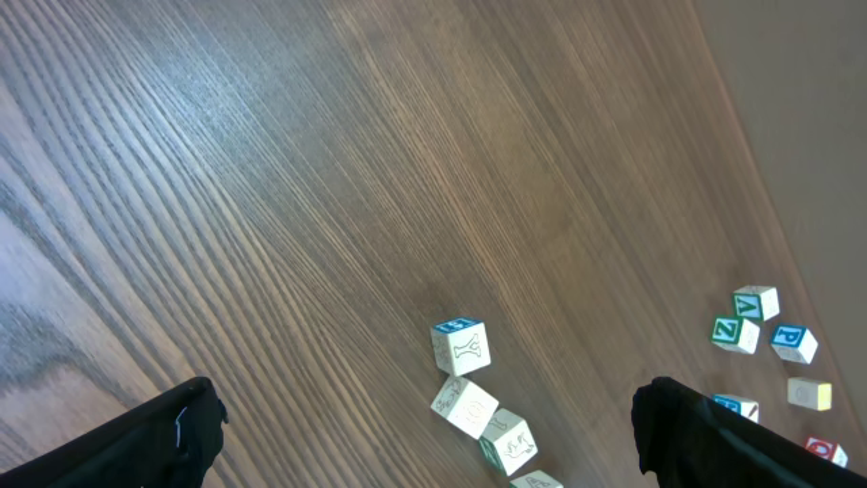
sideways offset of the animal-marked cube located at (462, 353) from fingertips (centimetres): 2.0 to the right
end effector to the animal-marked cube located at (462, 353) axial (centimetres): 16.5
